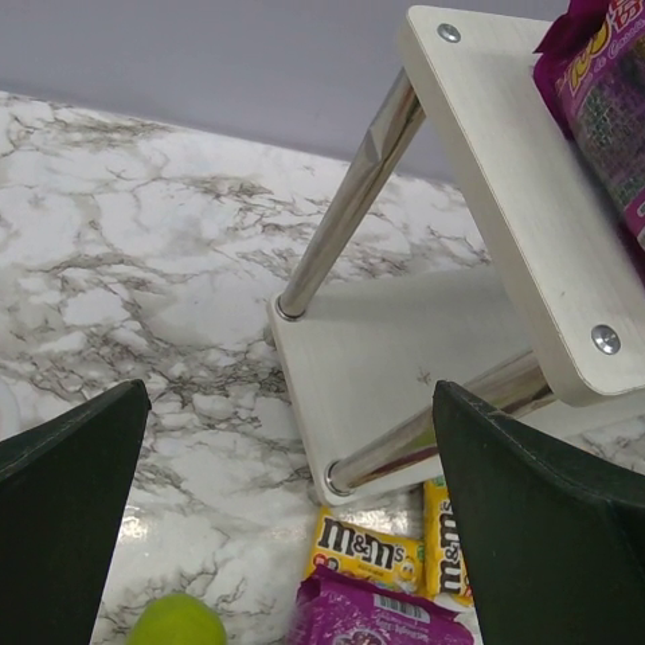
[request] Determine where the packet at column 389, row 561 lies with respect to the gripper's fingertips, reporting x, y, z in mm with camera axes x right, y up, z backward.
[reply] [76, -186, -314]
